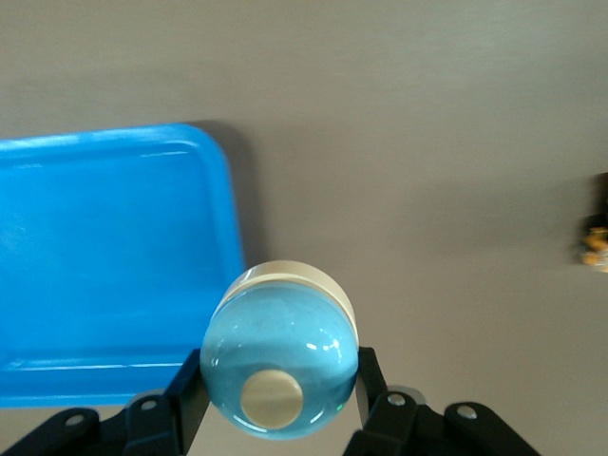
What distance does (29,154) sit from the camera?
28.2 cm

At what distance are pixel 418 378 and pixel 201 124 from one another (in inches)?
12.44

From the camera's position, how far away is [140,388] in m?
0.37

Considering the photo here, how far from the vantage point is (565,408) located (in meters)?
0.37

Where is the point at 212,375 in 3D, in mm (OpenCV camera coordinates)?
(-33, 51, 127)

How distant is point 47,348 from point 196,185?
0.25m

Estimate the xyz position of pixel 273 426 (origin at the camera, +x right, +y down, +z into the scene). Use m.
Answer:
(-0.011, 0.064, 0.118)

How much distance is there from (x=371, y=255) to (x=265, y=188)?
11.0 cm

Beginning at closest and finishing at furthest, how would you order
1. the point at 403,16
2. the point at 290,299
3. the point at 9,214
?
the point at 290,299 < the point at 403,16 < the point at 9,214

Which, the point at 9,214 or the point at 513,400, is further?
the point at 513,400

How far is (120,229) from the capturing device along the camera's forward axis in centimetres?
33.0

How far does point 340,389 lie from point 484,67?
0.843ft

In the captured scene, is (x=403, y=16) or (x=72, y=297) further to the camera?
(x=72, y=297)

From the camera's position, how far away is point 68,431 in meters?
0.10

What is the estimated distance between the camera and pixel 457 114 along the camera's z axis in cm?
28.3

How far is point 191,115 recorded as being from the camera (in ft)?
0.97

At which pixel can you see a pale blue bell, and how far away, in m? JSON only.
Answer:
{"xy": [279, 348], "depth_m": 0.120}

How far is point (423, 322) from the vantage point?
34.7 cm
